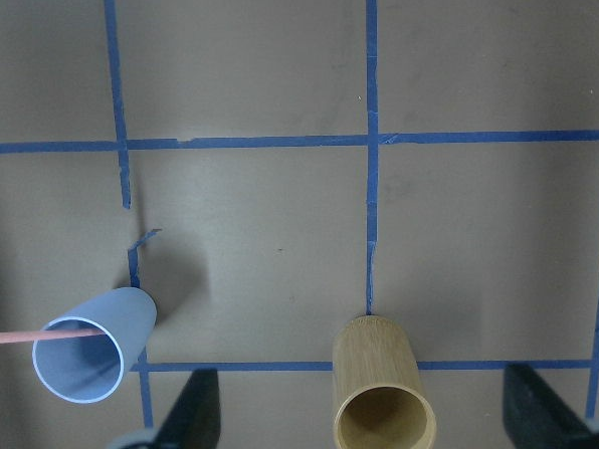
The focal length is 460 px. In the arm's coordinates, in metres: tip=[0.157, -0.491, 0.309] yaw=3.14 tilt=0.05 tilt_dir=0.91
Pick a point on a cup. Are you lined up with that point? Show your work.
Cup: pixel (81, 369)
Where the gripper would land: (345, 224)
Offset right in the picture: about -0.248 m
Offset up in the picture: about -0.122 m
Picture right, in the arm's axes = (cos(yaw), sin(yaw)) = (cos(3.14), sin(3.14)) = (-1.000, 0.002)
Picture up, in the arm's axes = (-sin(yaw), cos(yaw)) = (-0.002, -1.000)
Move = offset right * picture right + offset up * picture up = -0.248 * (-1.000, 0.002) + (-0.122) * (-0.002, -1.000) = (0.248, 0.122) m
Goal = tip + move = (0.157, -0.491) + (0.248, 0.122) = (0.405, -0.369) m
Length of the move = sqrt(0.248^2 + 0.122^2) = 0.276 m
Lined up (within 0.02 m)? 0.276 >= 0.02, so no
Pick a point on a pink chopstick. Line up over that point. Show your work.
Pink chopstick: pixel (7, 338)
Where the gripper would land: (345, 224)
Offset right in the picture: about -0.273 m
Offset up in the picture: about -0.067 m
Picture right, in the arm's axes = (cos(yaw), sin(yaw)) = (cos(3.14), sin(3.14)) = (-1.000, 0.002)
Picture up, in the arm's axes = (-sin(yaw), cos(yaw)) = (-0.002, -1.000)
Move = offset right * picture right + offset up * picture up = -0.273 * (-1.000, 0.002) + (-0.067) * (-0.002, -1.000) = (0.273, 0.066) m
Goal = tip + move = (0.157, -0.491) + (0.273, 0.066) = (0.430, -0.425) m
Length of the move = sqrt(0.273^2 + 0.066^2) = 0.281 m
Lined up before moving (within 0.02 m)? 0.281 >= 0.02, so no
